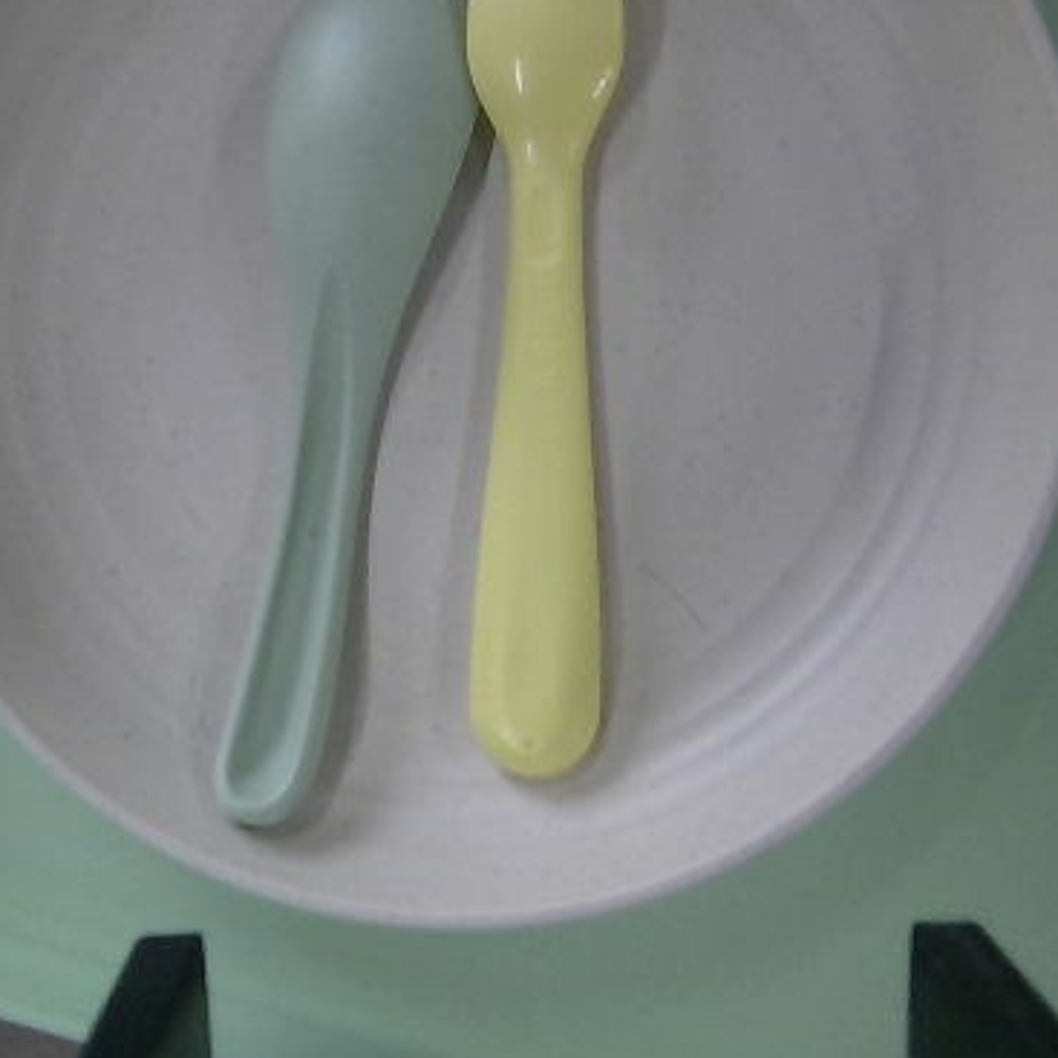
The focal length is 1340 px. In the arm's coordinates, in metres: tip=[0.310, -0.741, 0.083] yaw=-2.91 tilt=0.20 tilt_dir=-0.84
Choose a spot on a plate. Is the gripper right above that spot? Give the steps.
Plate: pixel (840, 232)
Where the gripper would land: (563, 880)
Gap right in the image: about 0.050 m
Gap up in the image: about 0.105 m
Image right, in the arm's axes = (cos(yaw), sin(yaw)) = (cos(-2.91), sin(-2.91)) = (-0.973, -0.230)
Image up, in the arm's axes = (-sin(yaw), cos(yaw)) = (0.230, -0.973)
Move = gap right * image right + gap up * image up = 0.050 * (-0.973, -0.230) + 0.105 * (0.230, -0.973) = (-0.024, -0.114) m
Goal = tip + move = (0.310, -0.741) + (-0.024, -0.114) = (0.286, -0.855) m
Distance to move = sqrt((-0.024)^2 + (-0.114)^2) = 0.116 m
Lined up (within 0.02 m)? 0.116 >= 0.02, so no
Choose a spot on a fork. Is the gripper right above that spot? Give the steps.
Fork: pixel (546, 7)
Where the gripper would land: (563, 880)
Gap right in the image: about 0.001 m
Gap up in the image: about 0.142 m
Image right, in the arm's axes = (cos(yaw), sin(yaw)) = (cos(-2.91), sin(-2.91)) = (-0.973, -0.230)
Image up, in the arm's axes = (-sin(yaw), cos(yaw)) = (0.230, -0.973)
Move = gap right * image right + gap up * image up = 0.001 * (-0.973, -0.230) + 0.142 * (0.230, -0.973) = (0.032, -0.138) m
Goal = tip + move = (0.310, -0.741) + (0.032, -0.138) = (0.342, -0.879) m
Distance to move = sqrt(0.032^2 + (-0.138)^2) = 0.142 m
Lined up (within 0.02 m)? 0.142 >= 0.02, so no
